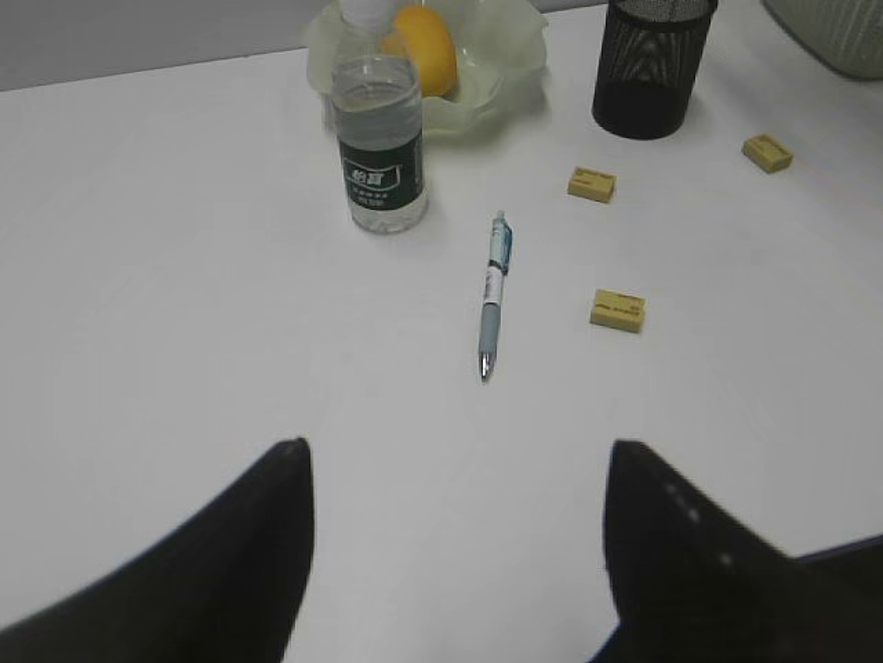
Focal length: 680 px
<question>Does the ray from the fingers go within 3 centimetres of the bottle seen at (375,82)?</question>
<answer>No</answer>
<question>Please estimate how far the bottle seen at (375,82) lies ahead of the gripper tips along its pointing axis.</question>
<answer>33.6 centimetres from the fingertips.</answer>
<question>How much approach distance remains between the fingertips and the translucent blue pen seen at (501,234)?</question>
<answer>Roughly 37.6 centimetres.</answer>
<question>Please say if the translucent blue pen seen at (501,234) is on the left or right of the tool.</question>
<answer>Right for the translucent blue pen seen at (501,234).</answer>
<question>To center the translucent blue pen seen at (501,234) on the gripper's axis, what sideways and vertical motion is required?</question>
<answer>Move the gripper 3.8 centimetres to the right and 5.1 centimetres down.</answer>
